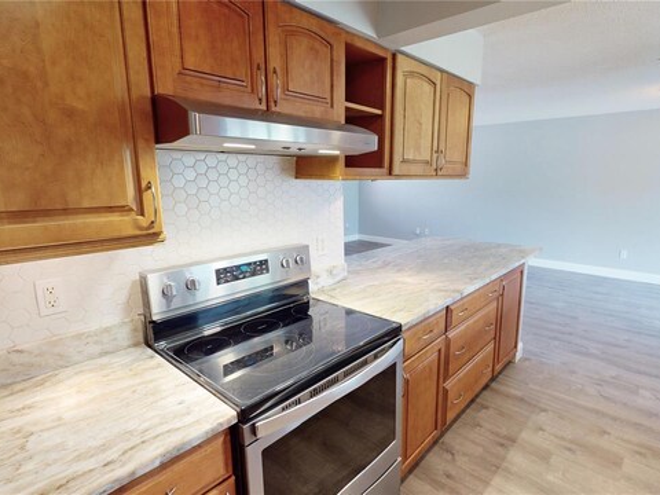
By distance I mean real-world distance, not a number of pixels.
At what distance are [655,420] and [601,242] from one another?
3671 millimetres

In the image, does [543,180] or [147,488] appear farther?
[543,180]

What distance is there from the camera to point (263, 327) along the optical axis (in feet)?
5.08

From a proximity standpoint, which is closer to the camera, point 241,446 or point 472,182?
point 241,446

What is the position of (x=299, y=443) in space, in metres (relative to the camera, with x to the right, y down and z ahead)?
(-0.09, 0.60, 1.16)

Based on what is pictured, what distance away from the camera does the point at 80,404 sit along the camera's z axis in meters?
1.06

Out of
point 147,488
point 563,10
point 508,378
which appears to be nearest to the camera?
point 147,488

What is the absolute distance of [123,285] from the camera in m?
1.37

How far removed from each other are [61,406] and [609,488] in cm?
233

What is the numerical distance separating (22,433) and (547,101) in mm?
5063

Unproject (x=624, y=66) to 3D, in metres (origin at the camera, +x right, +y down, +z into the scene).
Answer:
(2.33, -1.42, 2.84)

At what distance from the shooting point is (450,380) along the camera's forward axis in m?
2.00

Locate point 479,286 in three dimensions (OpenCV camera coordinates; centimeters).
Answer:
(84, 22, 207)

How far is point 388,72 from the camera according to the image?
1.83 meters

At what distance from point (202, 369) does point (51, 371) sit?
0.47 metres

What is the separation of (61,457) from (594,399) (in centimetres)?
291

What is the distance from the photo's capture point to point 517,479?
6.05ft

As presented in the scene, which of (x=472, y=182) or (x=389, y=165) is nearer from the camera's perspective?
(x=389, y=165)

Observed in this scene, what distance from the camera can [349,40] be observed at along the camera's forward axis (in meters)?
1.62

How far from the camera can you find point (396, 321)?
1.54 metres

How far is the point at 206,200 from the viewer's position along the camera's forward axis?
1565 millimetres

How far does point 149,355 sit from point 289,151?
0.90 meters

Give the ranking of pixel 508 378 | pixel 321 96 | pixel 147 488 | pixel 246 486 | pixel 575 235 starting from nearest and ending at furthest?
1. pixel 147 488
2. pixel 246 486
3. pixel 321 96
4. pixel 508 378
5. pixel 575 235
